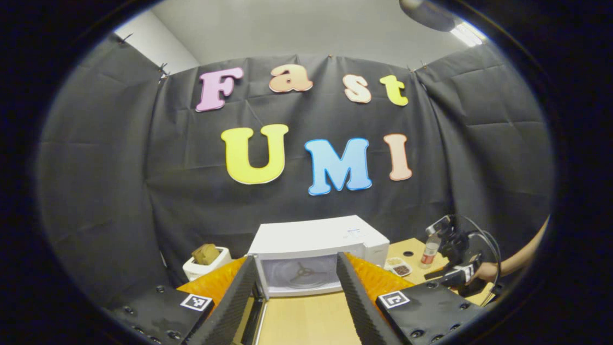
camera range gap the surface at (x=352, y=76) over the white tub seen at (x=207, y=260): 18.0 inches
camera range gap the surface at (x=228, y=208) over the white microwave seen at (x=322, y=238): 10.9 inches
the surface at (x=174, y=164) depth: 29.4 inches
